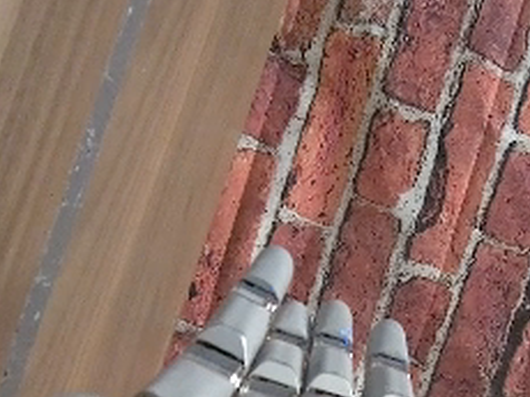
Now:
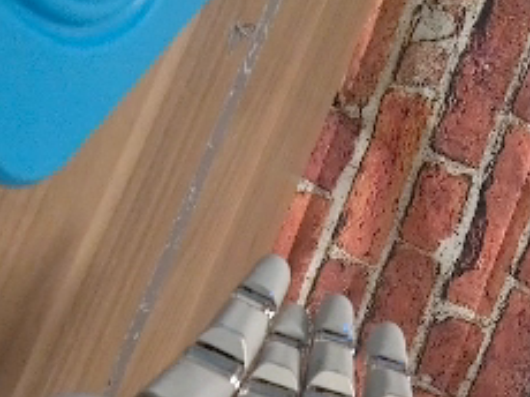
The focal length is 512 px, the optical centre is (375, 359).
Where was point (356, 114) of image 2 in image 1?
[298, 59]
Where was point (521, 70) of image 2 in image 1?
[477, 0]
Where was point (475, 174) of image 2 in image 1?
[433, 119]
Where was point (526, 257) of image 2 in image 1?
[492, 207]
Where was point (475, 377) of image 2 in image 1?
[445, 340]
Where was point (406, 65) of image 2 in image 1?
[351, 1]
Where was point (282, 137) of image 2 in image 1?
[210, 80]
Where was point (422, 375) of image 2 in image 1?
hidden
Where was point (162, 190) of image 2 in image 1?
[44, 130]
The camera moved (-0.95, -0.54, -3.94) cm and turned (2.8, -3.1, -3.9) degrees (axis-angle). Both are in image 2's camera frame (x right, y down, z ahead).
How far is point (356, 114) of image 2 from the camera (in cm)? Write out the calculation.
Match in image 1: (298, 59)
Lens distortion: small, but non-square pixels can throw off triangulation
Depth ≈ 57.8 cm
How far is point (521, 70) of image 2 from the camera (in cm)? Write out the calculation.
Match in image 1: (477, 0)
Lens distortion: small, but non-square pixels can throw off triangulation
Depth ≈ 55.2 cm
